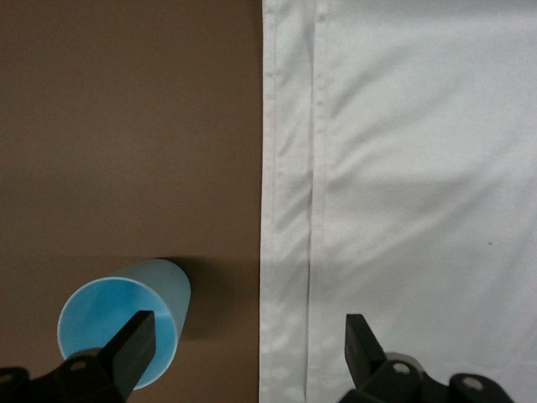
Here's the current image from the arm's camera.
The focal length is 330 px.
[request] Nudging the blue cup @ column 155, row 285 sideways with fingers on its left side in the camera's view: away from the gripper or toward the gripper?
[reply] Toward the gripper.
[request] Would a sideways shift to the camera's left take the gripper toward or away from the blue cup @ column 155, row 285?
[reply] Toward.
